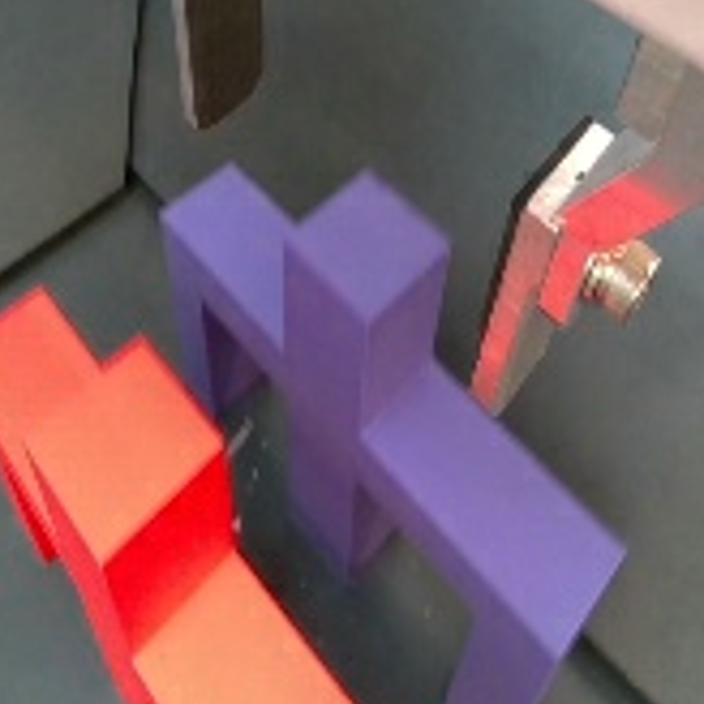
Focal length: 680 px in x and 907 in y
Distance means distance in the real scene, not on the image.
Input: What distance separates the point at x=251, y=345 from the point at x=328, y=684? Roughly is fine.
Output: 9 cm
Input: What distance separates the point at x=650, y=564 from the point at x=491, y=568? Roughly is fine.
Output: 8 cm
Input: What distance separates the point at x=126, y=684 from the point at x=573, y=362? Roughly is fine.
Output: 16 cm
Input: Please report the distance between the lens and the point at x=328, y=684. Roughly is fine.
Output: 15 cm
